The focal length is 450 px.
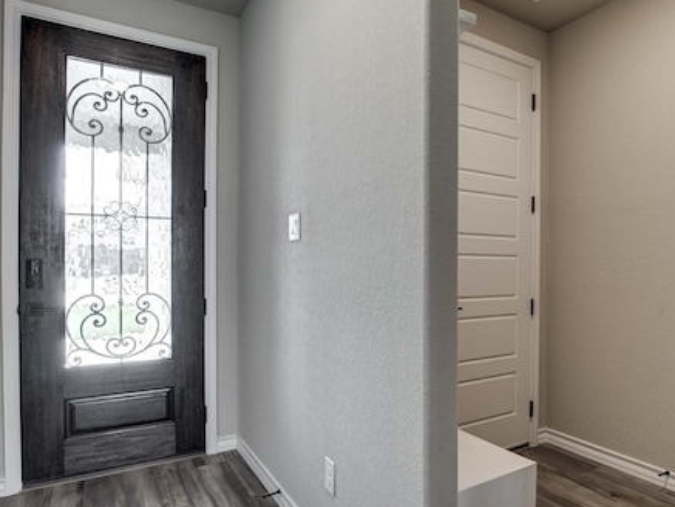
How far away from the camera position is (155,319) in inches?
105

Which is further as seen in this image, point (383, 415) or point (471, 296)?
point (471, 296)

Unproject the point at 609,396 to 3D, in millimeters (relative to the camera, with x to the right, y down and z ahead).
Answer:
(1608, 844, 2446)

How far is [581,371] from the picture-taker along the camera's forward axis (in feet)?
8.56

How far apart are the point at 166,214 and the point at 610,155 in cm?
261

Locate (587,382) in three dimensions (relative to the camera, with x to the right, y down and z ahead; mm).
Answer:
(1547, 796, 2572)

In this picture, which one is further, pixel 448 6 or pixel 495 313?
pixel 495 313

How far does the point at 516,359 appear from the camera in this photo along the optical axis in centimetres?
272

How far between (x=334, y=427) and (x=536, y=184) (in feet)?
6.70

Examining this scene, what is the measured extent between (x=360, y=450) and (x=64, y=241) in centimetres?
193

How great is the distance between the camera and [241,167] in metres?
2.83

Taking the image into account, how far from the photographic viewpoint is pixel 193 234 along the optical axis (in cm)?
278

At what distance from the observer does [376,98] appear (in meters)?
1.43

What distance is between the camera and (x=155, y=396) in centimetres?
267

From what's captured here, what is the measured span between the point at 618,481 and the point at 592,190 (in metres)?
1.66

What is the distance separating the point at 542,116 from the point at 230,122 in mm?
2012

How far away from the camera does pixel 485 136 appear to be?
2.61 m

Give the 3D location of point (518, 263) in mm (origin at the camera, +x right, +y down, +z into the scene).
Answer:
(1158, 65, 2723)

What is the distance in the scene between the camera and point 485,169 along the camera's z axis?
2.61m

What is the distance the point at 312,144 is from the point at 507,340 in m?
1.73

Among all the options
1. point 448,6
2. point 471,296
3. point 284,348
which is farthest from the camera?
point 471,296

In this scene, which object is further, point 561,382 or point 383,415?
point 561,382

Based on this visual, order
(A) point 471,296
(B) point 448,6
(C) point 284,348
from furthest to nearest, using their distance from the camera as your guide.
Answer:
(A) point 471,296 > (C) point 284,348 > (B) point 448,6
